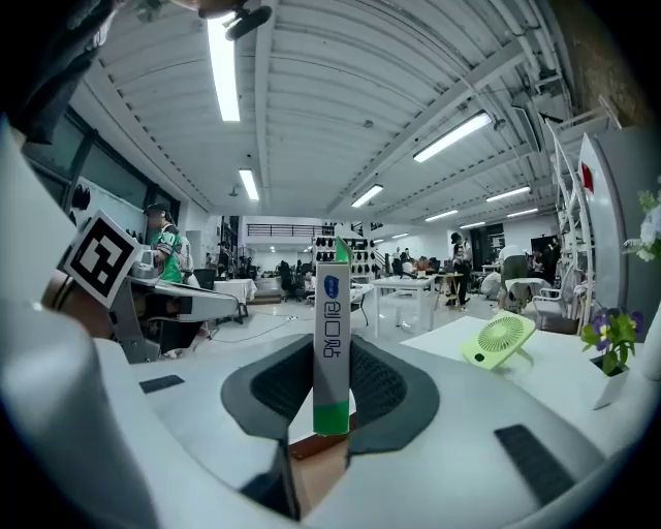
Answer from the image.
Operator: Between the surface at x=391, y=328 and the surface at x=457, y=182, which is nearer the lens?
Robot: surface at x=391, y=328
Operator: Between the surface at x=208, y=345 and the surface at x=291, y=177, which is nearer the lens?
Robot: surface at x=208, y=345
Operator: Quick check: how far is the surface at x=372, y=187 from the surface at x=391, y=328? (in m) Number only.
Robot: 2.61
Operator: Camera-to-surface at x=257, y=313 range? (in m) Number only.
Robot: 3.04
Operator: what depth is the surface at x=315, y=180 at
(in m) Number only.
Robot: 3.25
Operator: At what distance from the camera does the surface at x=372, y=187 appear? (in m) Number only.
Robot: 2.96
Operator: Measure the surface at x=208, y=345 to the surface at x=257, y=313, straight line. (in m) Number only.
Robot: 1.47
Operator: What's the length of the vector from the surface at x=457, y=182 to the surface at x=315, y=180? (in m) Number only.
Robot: 3.13
